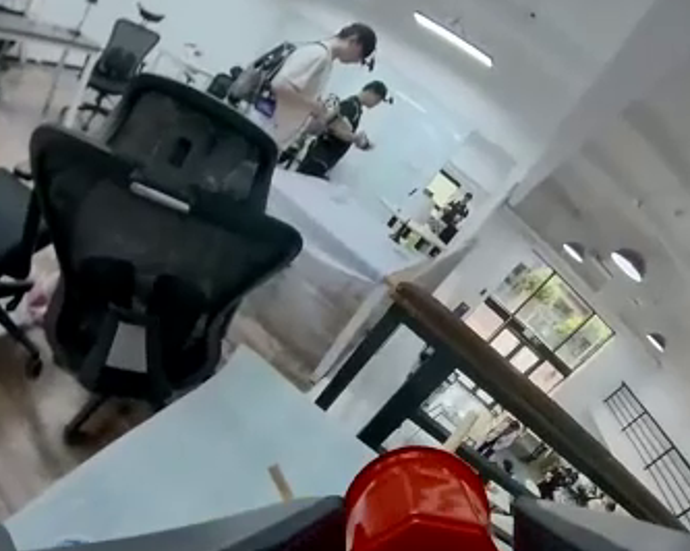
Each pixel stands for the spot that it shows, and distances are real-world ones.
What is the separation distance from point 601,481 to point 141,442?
3.123ft

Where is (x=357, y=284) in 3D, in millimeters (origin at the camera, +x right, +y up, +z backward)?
(57, -43, -1531)

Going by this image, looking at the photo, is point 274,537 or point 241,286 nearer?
point 274,537

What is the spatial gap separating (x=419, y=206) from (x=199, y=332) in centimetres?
165.1

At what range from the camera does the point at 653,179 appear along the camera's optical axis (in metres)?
2.824

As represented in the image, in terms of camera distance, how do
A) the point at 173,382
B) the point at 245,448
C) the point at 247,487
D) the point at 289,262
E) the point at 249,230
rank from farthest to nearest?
the point at 173,382 → the point at 289,262 → the point at 249,230 → the point at 245,448 → the point at 247,487

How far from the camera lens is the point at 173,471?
35.4 centimetres

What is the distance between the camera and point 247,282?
0.741 meters

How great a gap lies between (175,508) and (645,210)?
17.981 ft

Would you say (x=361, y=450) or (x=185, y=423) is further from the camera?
(x=361, y=450)

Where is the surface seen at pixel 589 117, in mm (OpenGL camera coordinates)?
(1448, 1107, -1576)

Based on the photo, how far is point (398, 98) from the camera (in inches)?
188.77

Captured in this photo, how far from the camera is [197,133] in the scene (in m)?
0.494

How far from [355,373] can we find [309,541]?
68.9 centimetres

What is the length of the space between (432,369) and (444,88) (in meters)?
5.147

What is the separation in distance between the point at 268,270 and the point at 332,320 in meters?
1.046

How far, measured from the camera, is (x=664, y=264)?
349.6 cm

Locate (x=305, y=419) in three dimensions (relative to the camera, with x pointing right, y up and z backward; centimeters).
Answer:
(-8.1, -25.8, -54.5)

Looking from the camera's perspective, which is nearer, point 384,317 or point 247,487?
point 247,487

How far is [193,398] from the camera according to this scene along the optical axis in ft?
1.534

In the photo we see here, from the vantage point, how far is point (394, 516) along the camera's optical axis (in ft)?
0.207

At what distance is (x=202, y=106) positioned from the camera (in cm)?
48.6

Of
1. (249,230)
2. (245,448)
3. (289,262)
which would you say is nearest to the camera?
(245,448)
